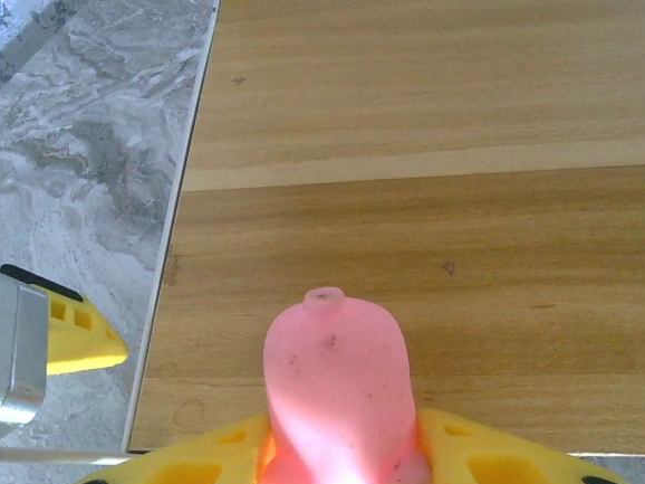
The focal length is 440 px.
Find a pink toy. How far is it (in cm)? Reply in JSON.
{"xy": [346, 461], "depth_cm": 7.8}
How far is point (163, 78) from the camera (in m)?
0.408
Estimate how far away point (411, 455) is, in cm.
8.2
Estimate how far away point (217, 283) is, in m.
0.127
